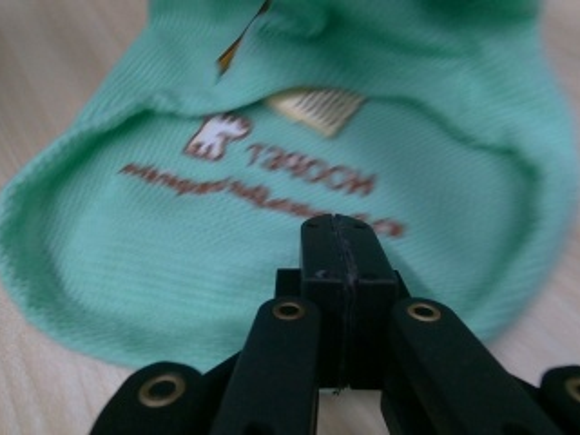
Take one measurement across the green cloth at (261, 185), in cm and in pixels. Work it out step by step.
True size ≈ 18.8 cm
Opposite edges: (9, 185), (579, 185)
Size in pixels = 579 - 9 = 570 px
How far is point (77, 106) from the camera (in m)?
0.16
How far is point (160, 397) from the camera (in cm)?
5.5
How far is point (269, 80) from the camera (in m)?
0.14
